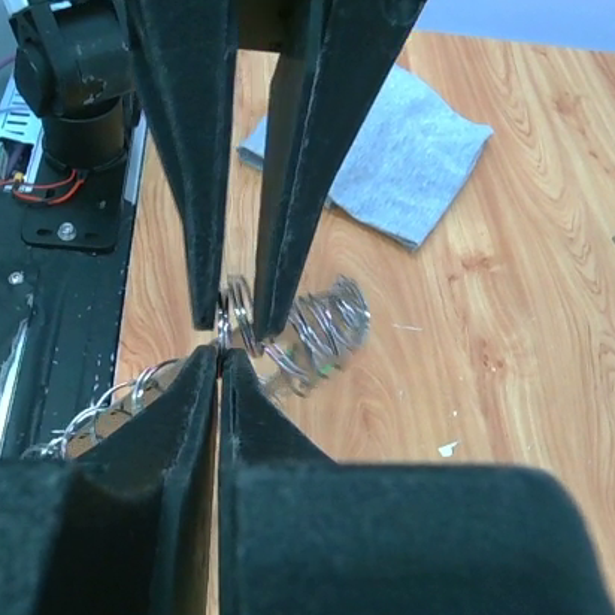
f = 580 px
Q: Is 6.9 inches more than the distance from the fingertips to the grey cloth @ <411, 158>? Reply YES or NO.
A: NO
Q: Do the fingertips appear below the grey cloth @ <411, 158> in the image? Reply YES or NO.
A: YES
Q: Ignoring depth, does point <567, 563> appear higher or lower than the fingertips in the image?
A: lower
